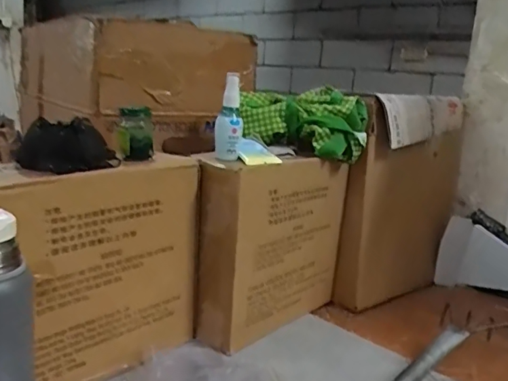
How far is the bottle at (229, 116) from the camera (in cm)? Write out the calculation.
Opposite edges: (234, 72), (225, 160)
Physical size ≈ 12.4 cm
Size in pixels = √((234 − 225)² + (160 − 72)²) = 88 px
Focal length ≈ 510 px
Distance = focal length × physical size ÷ size in pixels = 510 × 12.4 ÷ 88 = 71.9 cm
